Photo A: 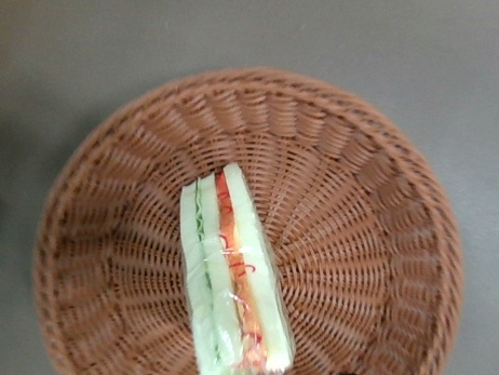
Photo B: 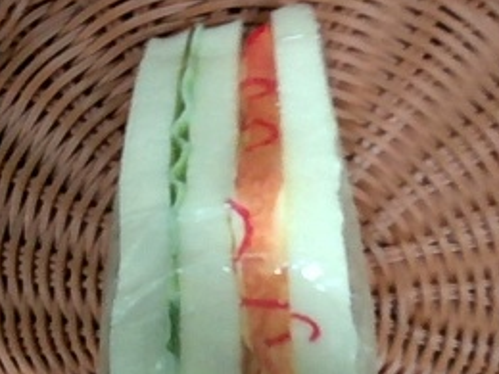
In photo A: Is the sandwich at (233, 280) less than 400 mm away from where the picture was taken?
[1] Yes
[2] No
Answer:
1
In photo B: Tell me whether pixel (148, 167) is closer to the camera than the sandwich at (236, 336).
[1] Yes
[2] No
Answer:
2
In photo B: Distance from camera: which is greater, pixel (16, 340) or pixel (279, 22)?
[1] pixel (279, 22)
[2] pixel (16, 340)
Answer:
2
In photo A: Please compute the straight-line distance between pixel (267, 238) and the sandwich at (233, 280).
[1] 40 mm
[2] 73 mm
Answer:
2
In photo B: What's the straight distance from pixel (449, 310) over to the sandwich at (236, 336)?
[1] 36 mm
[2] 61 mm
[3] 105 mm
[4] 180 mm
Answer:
3
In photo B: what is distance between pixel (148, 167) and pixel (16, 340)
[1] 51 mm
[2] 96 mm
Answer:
2
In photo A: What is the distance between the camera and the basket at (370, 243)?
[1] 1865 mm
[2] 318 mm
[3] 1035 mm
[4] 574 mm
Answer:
2
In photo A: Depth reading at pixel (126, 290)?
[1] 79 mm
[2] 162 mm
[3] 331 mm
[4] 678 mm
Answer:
3
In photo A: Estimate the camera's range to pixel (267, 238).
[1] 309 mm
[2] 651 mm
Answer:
1
